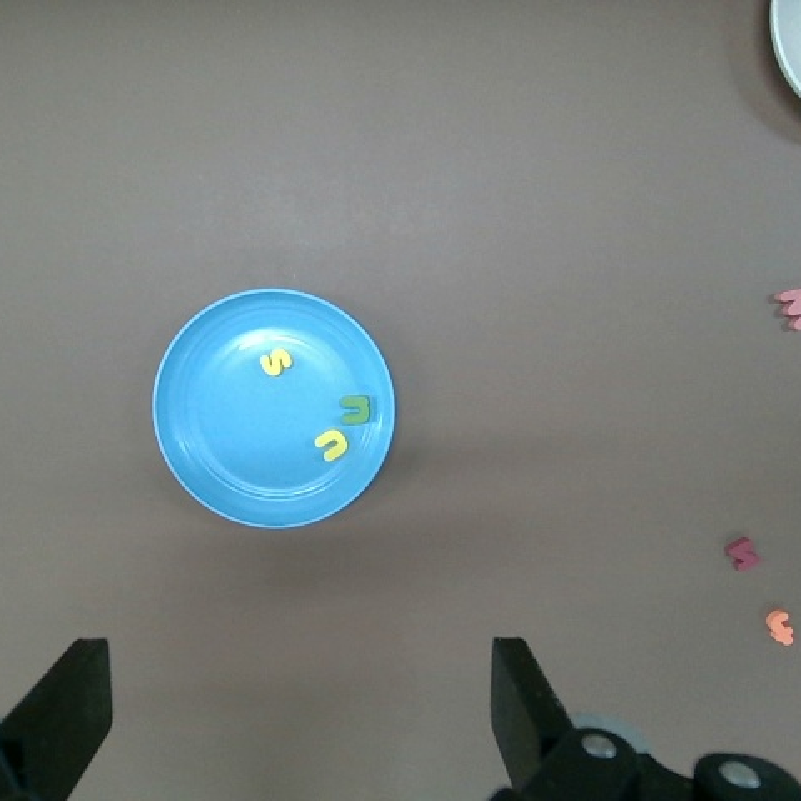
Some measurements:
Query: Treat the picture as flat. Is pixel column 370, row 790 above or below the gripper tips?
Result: below
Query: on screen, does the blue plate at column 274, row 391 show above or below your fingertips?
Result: above
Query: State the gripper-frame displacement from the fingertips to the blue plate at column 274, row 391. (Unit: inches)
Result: left: 1.9 inches, up: 1.7 inches, forward: 15.1 inches
